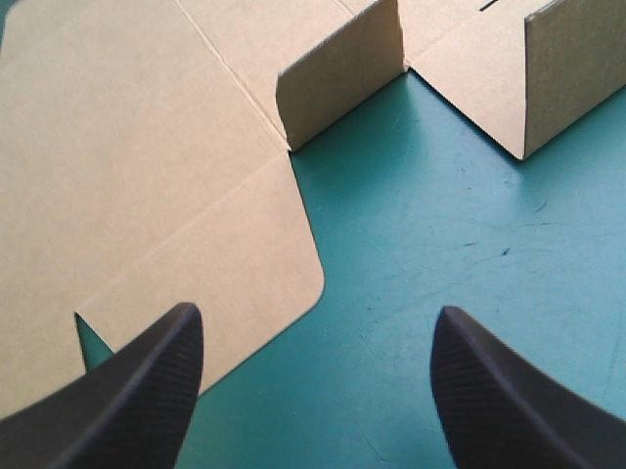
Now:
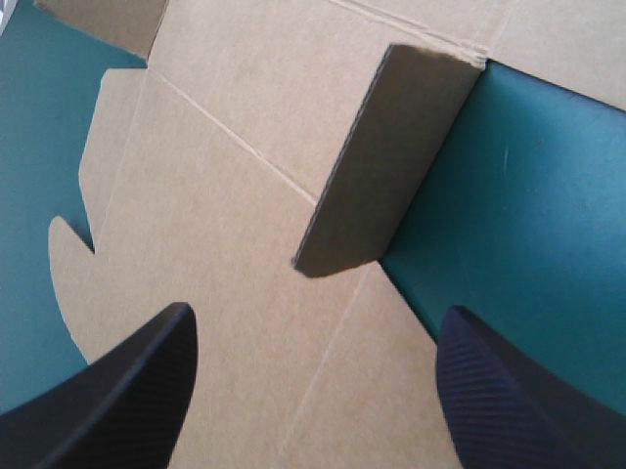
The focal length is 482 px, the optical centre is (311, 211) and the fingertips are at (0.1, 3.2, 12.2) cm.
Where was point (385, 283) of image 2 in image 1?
[287, 171]
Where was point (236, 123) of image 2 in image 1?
[213, 34]
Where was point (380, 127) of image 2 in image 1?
[361, 35]
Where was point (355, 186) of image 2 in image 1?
[330, 60]
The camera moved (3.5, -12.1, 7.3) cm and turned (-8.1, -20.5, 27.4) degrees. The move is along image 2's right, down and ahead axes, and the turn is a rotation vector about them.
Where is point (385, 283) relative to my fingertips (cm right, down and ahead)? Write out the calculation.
Match in image 1: (287, 171)
Lens distortion: small
Without the rotation = (287, 171) rotated by (8.1, 20.5, -27.4) degrees = (425, 74)
Shift in y = 74 - 283 = -209 px
Pixels from centre = 74 - 211 = -137 px
Depth = (focal length * move down - pixels from centre * move ahead) / shift = (482 * (-12.1) - (-137) * 7.3) / (-209) = (-5832.2 - (-1000.1)) / (-209) = -4832.1 / (-209) = 23.1 cm
Right of the camera = (x - centre x) * depth / focal length = (385 - 311) * 23.1 / 482 = 3.5 cm
Down from the camera = (y - centre y) * depth / focal length = (283 - 211) * 23.1 / 482 = 3.5 cm
From the fingertips = (right, down, depth) - fingertips = (3.5, 3.5, 23.1) - (0.1, 3.2, 12.2) = (3.4, 0.3, 10.9) cm
Between the fingers? no
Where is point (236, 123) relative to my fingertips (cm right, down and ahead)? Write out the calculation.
Match in image 1: (213, 34)
Lens distortion: small
Without the rotation = (213, 34) rotated by (8.1, 20.5, -27.4) degrees = (292, -10)
Shift in y = -10 - 123 = -133 px
Pixels from centre = -10 - 211 = -221 px
Depth = (focal length * move down - pixels from centre * move ahead) / shift = (482 * (-12.1) - (-221) * 7.3) / (-133) = (-5832.2 - (-1613.3)) / (-133) = -4218.9 / (-133) = 31.7 cm
Right of the camera = (x - centre x) * depth / focal length = (236 - 311) * 31.7 / 482 = -4.9 cm
Down from the camera = (y - centre y) * depth / focal length = (123 - 211) * 31.7 / 482 = -5.8 cm
From the fingertips = (right, down, depth) - fingertips = (-4.9, -5.8, 31.7) - (0.1, 3.2, 12.2) = (-5.0, -9.0, 19.5) cm
Between the fingers? no
